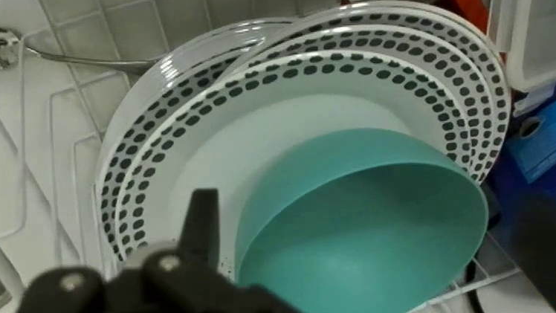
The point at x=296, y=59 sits 12.0 in from the camera.
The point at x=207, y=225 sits 5.3 in from the camera.
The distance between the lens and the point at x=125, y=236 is 14.1 in.
